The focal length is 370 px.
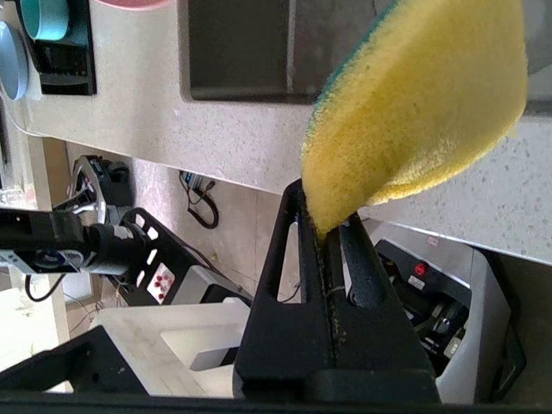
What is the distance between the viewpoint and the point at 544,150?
0.246 metres

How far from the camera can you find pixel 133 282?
0.653 meters

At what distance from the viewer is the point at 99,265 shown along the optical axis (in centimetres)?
59.9

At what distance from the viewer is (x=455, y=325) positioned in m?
0.984

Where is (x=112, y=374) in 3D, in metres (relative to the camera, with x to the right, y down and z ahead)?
(-0.131, 0.135, 0.295)

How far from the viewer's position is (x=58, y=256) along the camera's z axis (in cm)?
54.5

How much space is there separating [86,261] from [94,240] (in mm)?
34

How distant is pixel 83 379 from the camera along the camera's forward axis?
0.304 m

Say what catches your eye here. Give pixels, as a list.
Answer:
- sponge (416, 108)
- teal bowl (45, 18)

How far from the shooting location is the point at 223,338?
0.451 metres

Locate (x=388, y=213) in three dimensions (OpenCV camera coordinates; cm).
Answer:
(10.0, 0.6, 32.9)

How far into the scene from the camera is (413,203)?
1.030 ft
